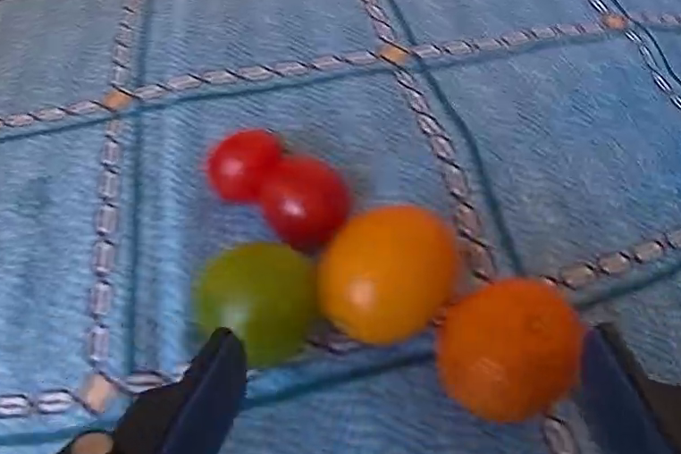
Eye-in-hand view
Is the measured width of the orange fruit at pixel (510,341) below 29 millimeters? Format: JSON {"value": false}
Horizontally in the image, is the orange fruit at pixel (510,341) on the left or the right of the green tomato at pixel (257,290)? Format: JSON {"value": "right"}
